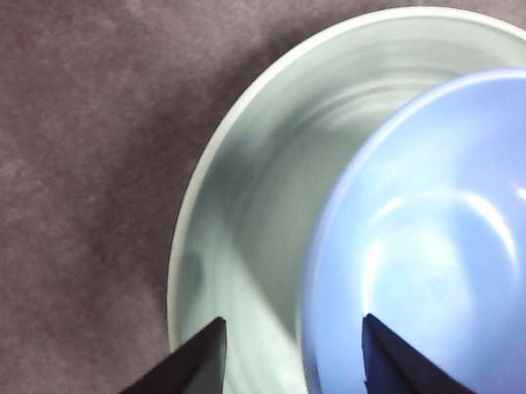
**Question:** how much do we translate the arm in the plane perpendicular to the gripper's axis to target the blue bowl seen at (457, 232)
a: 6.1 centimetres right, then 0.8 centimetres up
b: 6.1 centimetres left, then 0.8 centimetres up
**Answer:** a

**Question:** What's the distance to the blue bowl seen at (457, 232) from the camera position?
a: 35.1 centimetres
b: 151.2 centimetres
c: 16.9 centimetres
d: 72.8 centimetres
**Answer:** c

